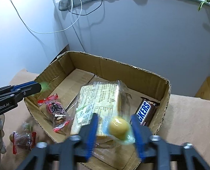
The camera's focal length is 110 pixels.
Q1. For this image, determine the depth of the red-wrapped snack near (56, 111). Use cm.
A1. approx. 19.7 cm

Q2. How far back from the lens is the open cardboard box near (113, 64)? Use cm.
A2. approx. 22.3 cm

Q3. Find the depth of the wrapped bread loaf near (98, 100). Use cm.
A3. approx. 18.9 cm

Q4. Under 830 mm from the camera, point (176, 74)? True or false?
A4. true

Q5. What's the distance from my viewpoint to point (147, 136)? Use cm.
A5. approx. 7.6 cm

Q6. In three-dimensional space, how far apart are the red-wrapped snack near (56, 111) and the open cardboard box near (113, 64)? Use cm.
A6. approx. 14.5 cm

